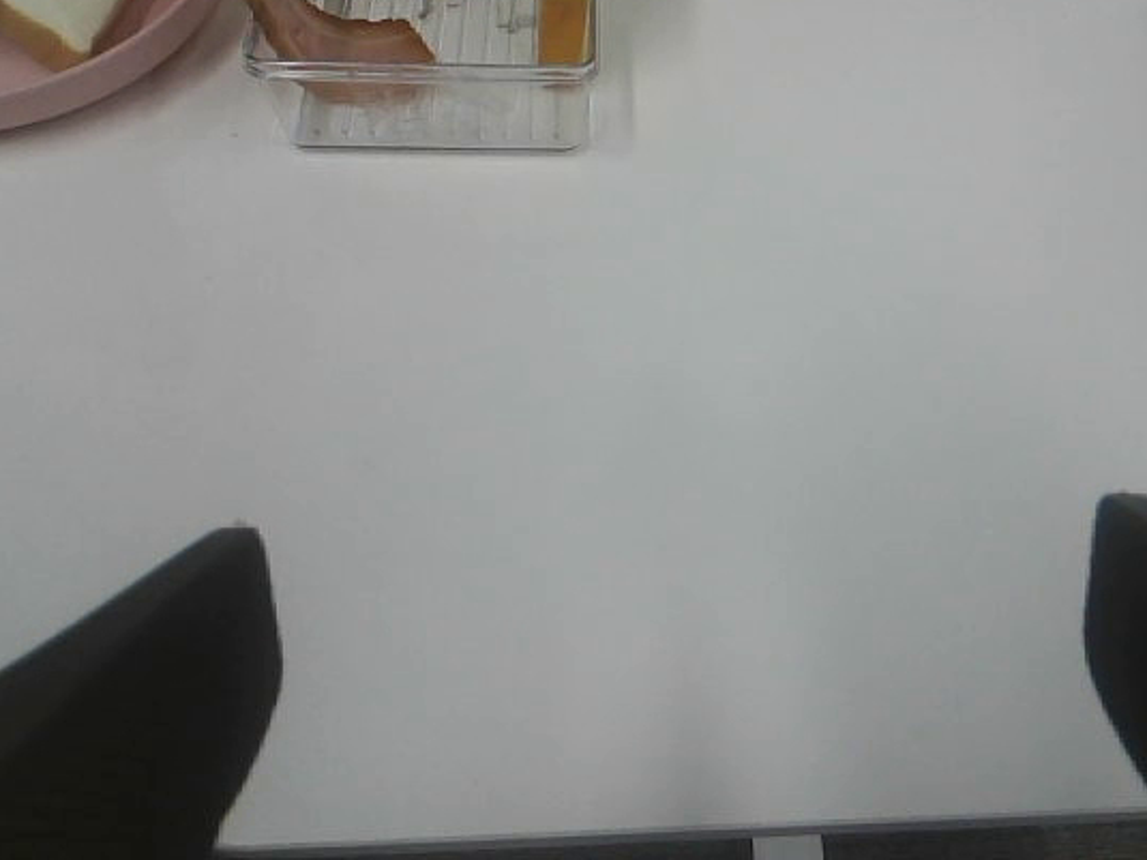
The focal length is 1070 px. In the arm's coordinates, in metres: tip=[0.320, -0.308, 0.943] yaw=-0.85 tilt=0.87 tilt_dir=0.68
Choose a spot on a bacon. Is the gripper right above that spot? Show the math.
Bacon: pixel (303, 33)
Where the gripper would land: (603, 780)
Error right in the picture ≈ -0.127 m
Error up in the picture ≈ 0.273 m
Picture right, in the arm's axes = (cos(yaw), sin(yaw)) = (cos(-0.85), sin(-0.85)) = (0.660, -0.751)
Picture up, in the arm's axes = (-sin(yaw), cos(yaw)) = (0.751, 0.660)
Move = error right × picture right + error up × picture up = -0.127 × (0.660, -0.751) + 0.273 × (0.751, 0.660) = (0.121, 0.276) m
New position = tip + move = (0.320, -0.308) + (0.121, 0.276) = (0.441, -0.032) m
Length of the move = √(0.121² + 0.276²) = 0.301 m
Lined up (within 0.02 m)? 0.301 ≥ 0.02, so no
